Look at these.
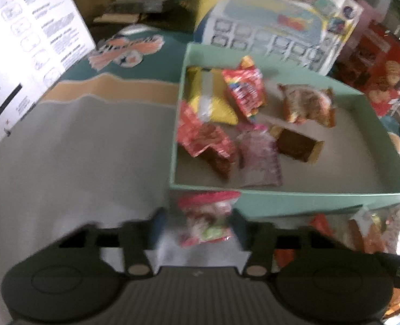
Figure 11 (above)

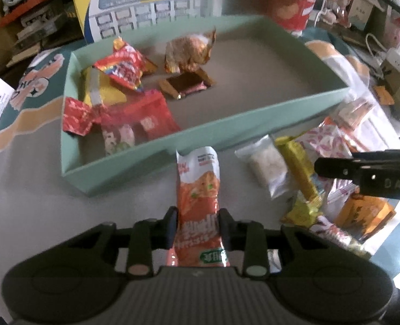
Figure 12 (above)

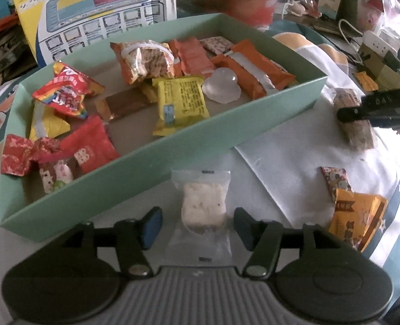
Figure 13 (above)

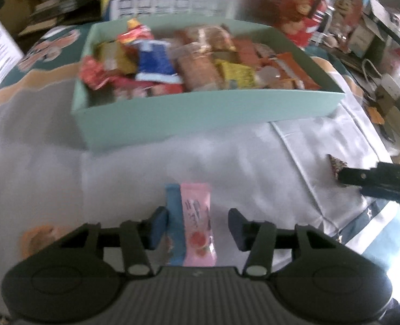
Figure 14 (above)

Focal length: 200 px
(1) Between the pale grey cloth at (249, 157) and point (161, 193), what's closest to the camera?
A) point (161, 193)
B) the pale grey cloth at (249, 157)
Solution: A
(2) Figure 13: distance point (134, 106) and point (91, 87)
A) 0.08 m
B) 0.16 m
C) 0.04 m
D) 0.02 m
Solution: A
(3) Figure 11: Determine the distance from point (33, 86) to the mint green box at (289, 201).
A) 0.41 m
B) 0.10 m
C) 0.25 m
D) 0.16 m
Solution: A
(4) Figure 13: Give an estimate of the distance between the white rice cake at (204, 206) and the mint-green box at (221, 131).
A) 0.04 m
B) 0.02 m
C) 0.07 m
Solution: C
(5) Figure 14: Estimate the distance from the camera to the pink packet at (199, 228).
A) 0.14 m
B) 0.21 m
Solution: A
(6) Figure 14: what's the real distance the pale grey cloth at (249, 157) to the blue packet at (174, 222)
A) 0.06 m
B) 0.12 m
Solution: B
